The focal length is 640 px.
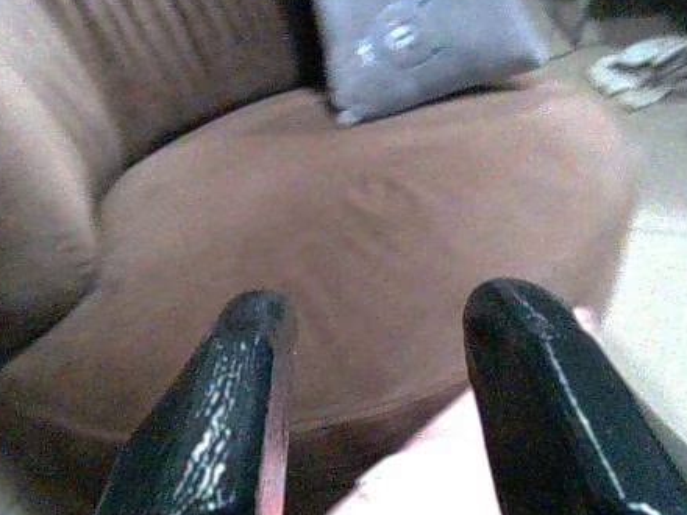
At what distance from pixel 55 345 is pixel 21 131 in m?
0.173

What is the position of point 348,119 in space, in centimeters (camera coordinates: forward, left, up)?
(72.9, -0.6, 16.0)

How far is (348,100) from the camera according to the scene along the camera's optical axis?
2.377ft

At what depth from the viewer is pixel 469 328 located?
0.101 meters

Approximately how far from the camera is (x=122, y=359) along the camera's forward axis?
1.581 feet

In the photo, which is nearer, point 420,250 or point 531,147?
point 420,250

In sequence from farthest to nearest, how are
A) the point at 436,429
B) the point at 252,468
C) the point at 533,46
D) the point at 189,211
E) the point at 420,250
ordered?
the point at 533,46 → the point at 189,211 → the point at 420,250 → the point at 436,429 → the point at 252,468

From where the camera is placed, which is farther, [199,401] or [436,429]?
[436,429]

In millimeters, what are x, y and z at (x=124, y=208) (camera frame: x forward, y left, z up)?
(666, 232, 53)

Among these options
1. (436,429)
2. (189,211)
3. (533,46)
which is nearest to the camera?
(436,429)

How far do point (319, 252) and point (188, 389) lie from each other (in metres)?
0.462

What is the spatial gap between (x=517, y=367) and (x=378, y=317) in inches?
16.14

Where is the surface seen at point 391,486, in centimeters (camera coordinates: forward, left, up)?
(41.0, -3.1, -14.7)

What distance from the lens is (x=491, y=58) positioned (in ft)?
2.448

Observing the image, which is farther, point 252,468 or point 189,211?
point 189,211

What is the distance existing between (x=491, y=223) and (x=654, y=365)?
518mm

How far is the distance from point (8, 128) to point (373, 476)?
37.3 cm

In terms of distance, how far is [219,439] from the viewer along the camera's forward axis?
6.2 centimetres

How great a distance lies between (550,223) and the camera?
0.573m

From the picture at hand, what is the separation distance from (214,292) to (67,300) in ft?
0.414

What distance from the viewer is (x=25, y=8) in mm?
620

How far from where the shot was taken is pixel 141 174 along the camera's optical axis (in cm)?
73.1

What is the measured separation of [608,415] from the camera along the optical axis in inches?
2.53
